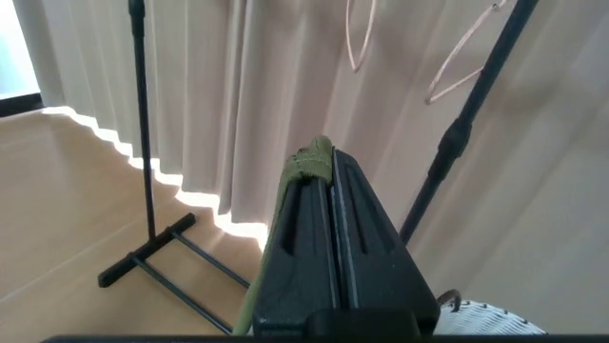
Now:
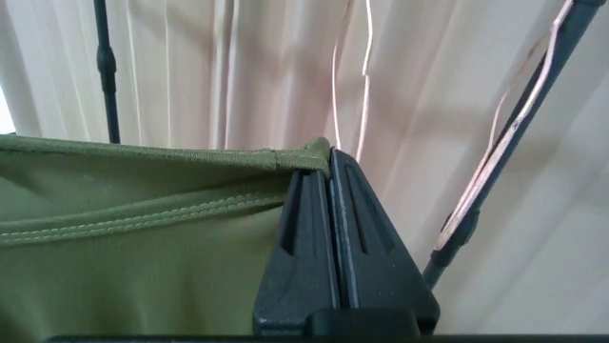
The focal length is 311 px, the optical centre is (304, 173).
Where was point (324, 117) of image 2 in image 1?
[336, 67]
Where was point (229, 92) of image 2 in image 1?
[246, 46]
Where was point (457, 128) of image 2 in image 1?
[462, 73]
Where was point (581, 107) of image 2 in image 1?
[582, 46]
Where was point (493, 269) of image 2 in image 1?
[493, 214]
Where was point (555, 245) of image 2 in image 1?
[553, 188]
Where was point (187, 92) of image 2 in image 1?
[206, 47]
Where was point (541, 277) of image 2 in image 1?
[539, 221]
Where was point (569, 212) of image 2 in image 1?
[567, 154]
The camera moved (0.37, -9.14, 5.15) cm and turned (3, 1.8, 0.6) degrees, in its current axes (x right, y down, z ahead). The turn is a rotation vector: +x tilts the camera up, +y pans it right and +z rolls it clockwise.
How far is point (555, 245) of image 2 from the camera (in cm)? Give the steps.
Same point in image 1: (553, 188)
Lens distortion: small
With the camera's turn undone = (553, 188) rotated by (-3, -1.8, -0.6) degrees = (538, 201)
Disparity in y = 201 - 245 = -44 px
Pixels from centre = 201 - 173 = 28 px
Depth = (focal length * move down - pixels from centre * move ahead) / disparity = (311 * (-9.14) - 28 * 5.15) / (-44) = (-2842.54 - 144.2) / (-44) = -2986.74 / (-44) = 67.9 cm
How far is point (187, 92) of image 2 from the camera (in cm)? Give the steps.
Same point in image 1: (206, 47)
Lens distortion: small
With the camera's turn undone = (206, 47) rotated by (-3, -1.8, -0.6) degrees = (196, 65)
Disparity in y = 65 - 92 = -27 px
Pixels from centre = 65 - 173 = -108 px
Depth = (focal length * move down - pixels from centre * move ahead) / disparity = (311 * (-9.14) - (-108) * 5.15) / (-27) = (-2842.54 - (-556.2)) / (-27) = -2286.34 / (-27) = 84.7 cm
